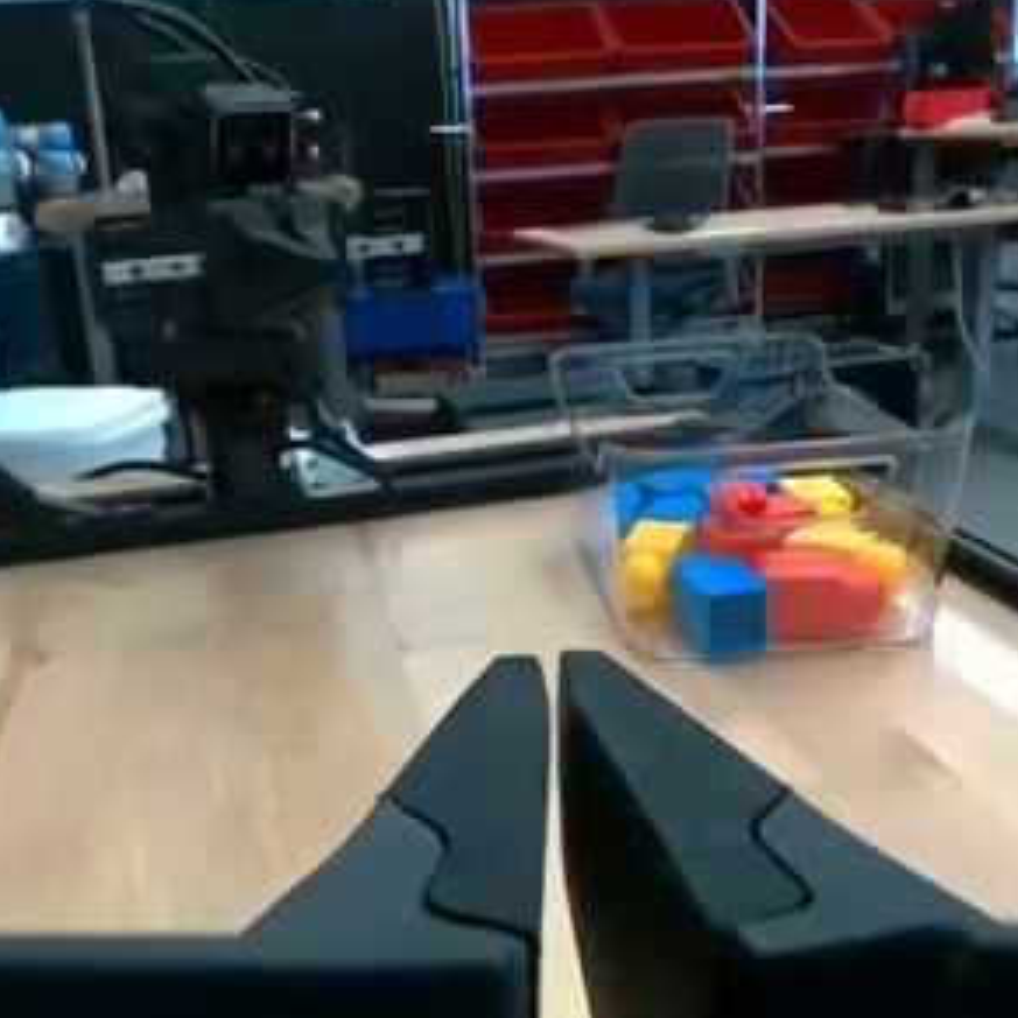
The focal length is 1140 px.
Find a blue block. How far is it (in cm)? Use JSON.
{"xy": [722, 599], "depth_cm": 52.5}
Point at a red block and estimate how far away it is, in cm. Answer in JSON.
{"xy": [830, 596], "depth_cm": 53.4}
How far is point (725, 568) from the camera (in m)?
0.549
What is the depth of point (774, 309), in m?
3.801
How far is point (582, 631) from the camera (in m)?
0.578
